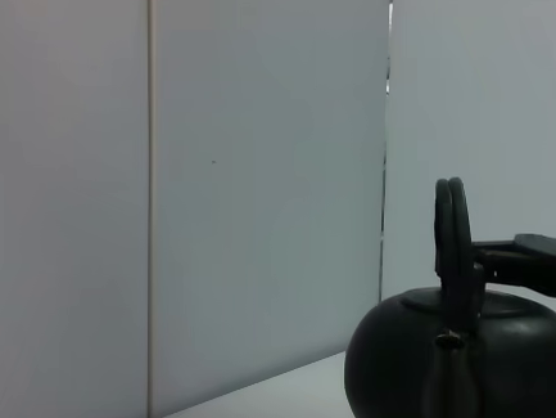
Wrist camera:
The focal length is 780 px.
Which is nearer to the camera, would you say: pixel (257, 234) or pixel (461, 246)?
Pixel (461, 246)
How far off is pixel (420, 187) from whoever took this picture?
~36.7 in
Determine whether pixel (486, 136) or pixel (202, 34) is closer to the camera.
Pixel (202, 34)
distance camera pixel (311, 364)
~32.1 in
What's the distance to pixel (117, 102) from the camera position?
~23.1 in
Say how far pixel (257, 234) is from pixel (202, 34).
~7.6 in
